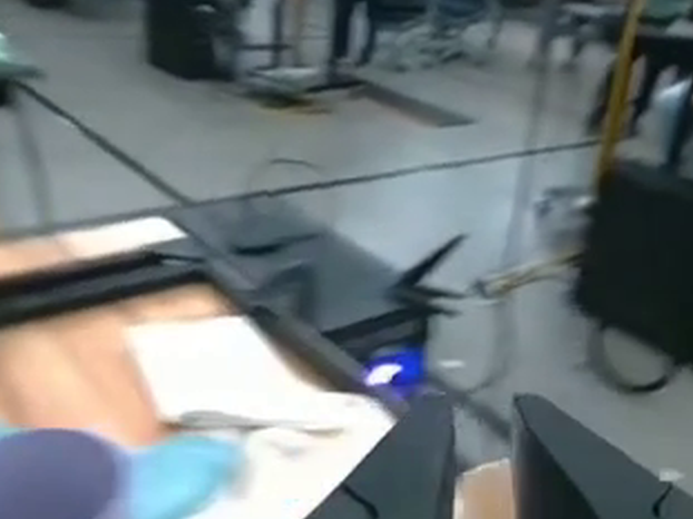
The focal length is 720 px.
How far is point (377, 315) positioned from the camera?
3.830ft

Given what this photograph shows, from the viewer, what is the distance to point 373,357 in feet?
3.902

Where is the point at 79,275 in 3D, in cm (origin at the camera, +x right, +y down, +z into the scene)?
(-28.7, 1.8, 82.2)

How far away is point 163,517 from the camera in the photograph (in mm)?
441

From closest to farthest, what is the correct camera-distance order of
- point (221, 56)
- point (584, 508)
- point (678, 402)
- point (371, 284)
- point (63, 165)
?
point (584, 508) < point (371, 284) < point (678, 402) < point (63, 165) < point (221, 56)

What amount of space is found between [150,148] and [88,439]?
3748 millimetres

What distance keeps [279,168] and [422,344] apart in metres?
2.706

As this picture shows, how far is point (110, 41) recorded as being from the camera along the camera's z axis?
5.847 metres

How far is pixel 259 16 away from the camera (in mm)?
5248

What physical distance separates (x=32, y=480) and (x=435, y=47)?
20.127 feet

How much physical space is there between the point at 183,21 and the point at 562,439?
5.424 meters

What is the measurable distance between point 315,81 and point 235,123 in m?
0.915

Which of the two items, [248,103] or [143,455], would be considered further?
[248,103]

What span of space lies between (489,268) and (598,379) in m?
0.797

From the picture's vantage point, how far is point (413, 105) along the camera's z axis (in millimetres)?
5200

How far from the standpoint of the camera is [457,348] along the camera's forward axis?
2.380 m

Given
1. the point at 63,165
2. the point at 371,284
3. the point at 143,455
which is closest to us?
the point at 143,455

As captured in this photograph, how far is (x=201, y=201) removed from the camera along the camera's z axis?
3341 millimetres

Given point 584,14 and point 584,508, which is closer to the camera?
point 584,508

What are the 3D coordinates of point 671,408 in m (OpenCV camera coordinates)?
(1.024, 0.469, 2.168)

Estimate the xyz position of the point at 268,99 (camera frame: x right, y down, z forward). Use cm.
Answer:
(-49.9, -105.7, 496.9)

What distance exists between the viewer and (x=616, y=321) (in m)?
2.515
